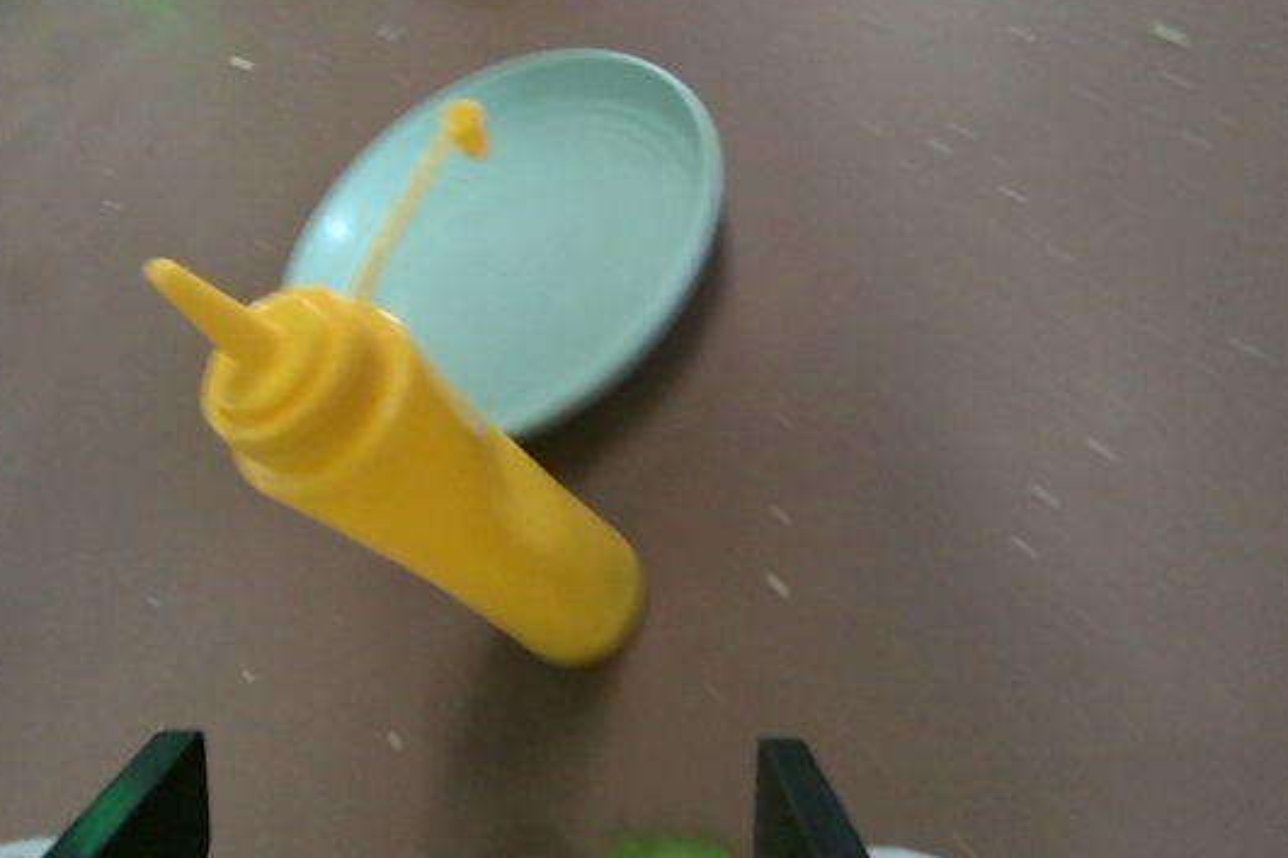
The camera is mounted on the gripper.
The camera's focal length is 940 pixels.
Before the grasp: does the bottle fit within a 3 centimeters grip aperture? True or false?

false

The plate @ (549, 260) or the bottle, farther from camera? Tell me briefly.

The plate is further away.

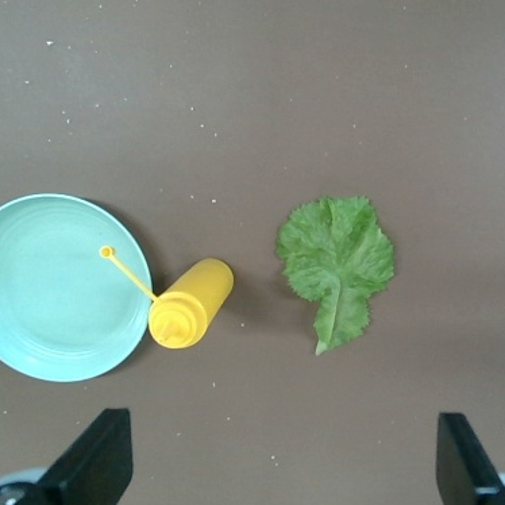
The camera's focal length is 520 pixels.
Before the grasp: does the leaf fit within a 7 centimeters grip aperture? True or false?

false

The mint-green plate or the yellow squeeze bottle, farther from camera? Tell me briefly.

The mint-green plate is further away.

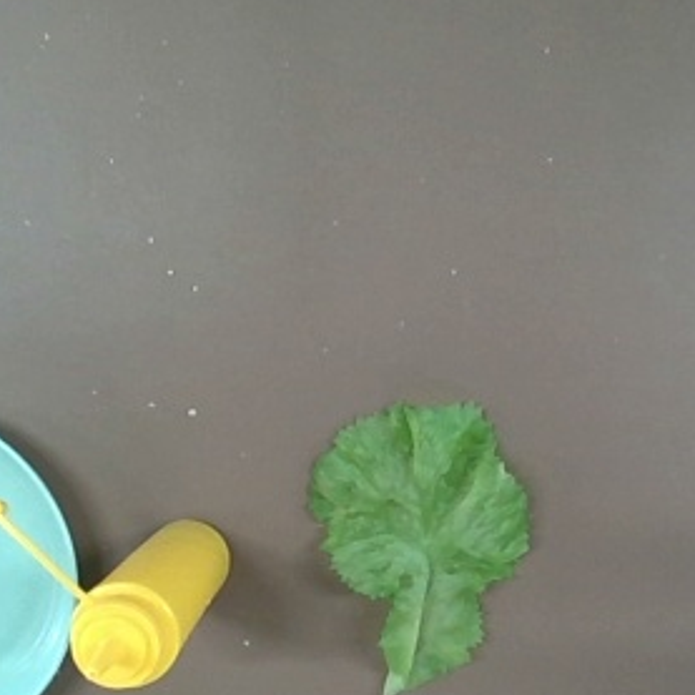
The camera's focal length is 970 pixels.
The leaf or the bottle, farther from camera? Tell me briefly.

The leaf is further away.

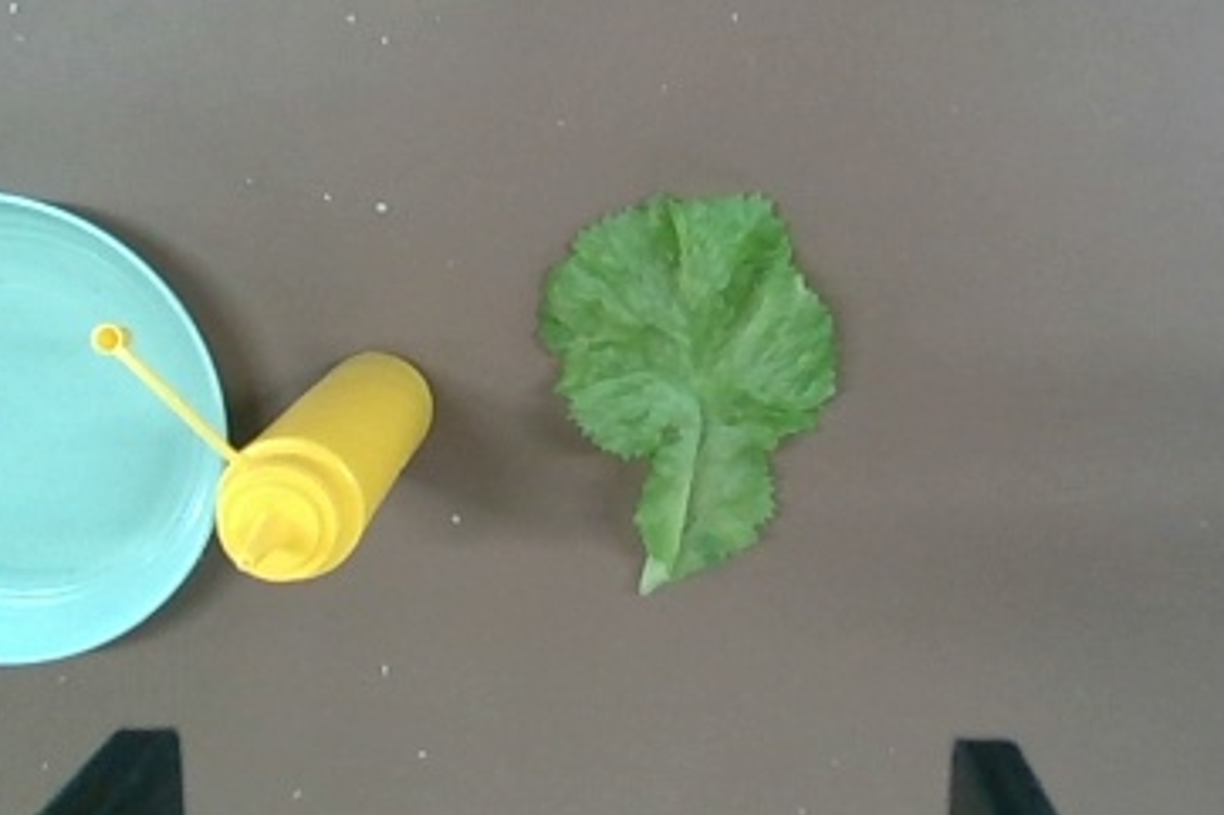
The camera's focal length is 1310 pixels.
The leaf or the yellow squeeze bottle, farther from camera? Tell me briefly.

The leaf is further away.

